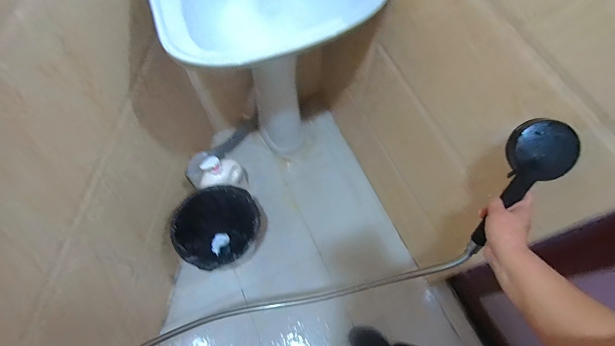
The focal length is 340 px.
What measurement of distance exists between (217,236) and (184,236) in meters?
0.182

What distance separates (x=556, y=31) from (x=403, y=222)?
81.1 cm

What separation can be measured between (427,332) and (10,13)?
1.280 meters

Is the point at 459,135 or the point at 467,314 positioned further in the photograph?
the point at 467,314

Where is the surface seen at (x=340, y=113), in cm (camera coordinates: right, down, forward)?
(13.5, -23.2, 135.6)

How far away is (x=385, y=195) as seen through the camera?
4.115 feet

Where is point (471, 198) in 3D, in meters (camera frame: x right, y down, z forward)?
(0.377, 0.060, 0.768)

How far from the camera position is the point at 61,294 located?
0.664 meters

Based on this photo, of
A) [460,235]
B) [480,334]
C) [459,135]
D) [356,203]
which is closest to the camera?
[459,135]

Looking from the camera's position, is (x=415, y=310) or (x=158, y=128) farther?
(x=415, y=310)

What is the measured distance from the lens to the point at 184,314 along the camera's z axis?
112.4 centimetres

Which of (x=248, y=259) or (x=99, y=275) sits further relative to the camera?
(x=248, y=259)

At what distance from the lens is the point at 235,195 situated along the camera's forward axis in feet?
3.511

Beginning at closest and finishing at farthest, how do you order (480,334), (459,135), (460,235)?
(459,135) → (460,235) → (480,334)

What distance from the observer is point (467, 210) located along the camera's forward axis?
0.808 meters

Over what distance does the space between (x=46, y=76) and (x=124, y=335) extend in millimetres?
668

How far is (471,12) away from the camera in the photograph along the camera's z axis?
573 mm

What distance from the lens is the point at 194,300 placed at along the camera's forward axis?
3.765ft

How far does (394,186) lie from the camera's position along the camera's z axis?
3.755 feet

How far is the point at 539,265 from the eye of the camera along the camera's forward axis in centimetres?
40.6

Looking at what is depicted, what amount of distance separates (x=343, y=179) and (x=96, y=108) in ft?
2.896

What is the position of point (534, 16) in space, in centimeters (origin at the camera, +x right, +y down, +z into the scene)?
(32.0, -21.9, 47.3)

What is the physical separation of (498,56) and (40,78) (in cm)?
73.1
